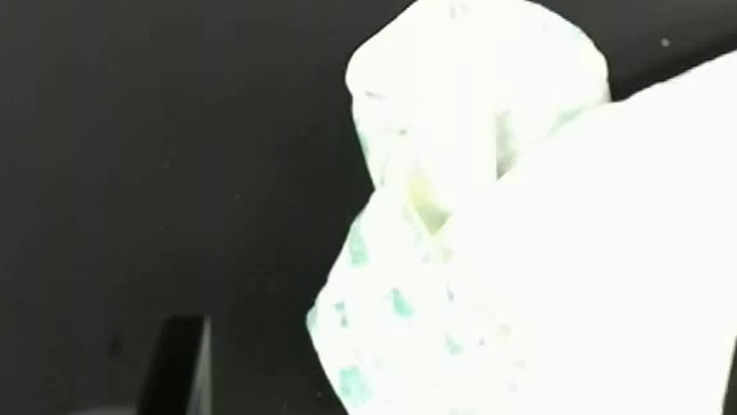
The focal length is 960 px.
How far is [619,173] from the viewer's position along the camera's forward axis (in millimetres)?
284

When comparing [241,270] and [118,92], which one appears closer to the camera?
[118,92]

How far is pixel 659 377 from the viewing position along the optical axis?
285mm

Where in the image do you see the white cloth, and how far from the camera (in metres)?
(614, 280), 0.283 metres

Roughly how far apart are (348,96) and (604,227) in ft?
0.291

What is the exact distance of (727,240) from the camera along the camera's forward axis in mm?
283

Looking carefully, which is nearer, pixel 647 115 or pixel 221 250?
pixel 647 115

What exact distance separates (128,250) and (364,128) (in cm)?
9.5

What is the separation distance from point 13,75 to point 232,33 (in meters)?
0.074

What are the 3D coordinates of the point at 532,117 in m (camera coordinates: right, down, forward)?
(0.049, -0.027, 0.297)

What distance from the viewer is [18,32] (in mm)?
302

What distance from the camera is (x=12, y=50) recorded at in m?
0.304

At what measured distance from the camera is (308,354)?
0.345 m

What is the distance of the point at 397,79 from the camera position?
0.981ft

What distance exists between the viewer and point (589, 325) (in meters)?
0.283

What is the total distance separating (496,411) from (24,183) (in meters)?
0.174

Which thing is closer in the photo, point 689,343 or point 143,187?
point 689,343

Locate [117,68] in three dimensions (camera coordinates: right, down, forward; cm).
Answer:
(-8.1, -4.5, 30.7)
